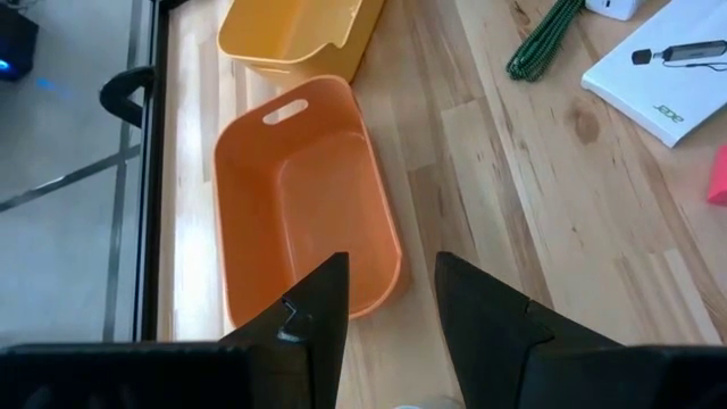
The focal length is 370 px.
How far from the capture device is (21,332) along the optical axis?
204.7 centimetres

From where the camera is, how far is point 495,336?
6.6cm

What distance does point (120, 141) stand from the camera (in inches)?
85.22

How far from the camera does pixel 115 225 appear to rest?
1.982 metres

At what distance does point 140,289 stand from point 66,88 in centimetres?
301.1

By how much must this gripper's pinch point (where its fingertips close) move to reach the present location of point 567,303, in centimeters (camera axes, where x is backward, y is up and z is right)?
(-15.8, -5.1, 13.7)

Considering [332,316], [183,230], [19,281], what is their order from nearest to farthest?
[332,316]
[183,230]
[19,281]

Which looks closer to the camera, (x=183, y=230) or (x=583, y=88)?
(x=583, y=88)

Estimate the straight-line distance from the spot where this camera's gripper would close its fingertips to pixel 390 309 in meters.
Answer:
0.219

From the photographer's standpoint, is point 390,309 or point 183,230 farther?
point 183,230

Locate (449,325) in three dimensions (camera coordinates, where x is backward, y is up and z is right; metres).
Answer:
(-0.091, -0.029, 0.020)

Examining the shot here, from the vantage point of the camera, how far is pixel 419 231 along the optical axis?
32.6 centimetres

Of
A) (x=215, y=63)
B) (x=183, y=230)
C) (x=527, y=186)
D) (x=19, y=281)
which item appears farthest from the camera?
(x=19, y=281)

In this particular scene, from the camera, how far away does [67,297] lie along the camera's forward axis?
6.484ft

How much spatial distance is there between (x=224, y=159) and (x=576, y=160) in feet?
1.007

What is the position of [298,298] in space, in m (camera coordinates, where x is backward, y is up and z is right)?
(-0.076, -0.019, -0.014)

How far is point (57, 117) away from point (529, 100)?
3.227m

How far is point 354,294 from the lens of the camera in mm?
327

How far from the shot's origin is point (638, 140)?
27.7cm

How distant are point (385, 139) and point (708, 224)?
0.256m

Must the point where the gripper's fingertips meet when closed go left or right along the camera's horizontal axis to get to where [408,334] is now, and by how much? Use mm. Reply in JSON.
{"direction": "right", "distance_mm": 25}

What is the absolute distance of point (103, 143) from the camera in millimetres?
2227

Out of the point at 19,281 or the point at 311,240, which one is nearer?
the point at 311,240

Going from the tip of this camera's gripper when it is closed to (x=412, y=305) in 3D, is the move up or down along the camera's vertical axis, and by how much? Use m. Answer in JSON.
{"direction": "down", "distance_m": 0.063}

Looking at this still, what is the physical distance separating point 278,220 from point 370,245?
0.346 feet

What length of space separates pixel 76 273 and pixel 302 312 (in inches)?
99.21

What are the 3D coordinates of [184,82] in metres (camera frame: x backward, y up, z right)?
(-0.518, 0.178, -0.258)
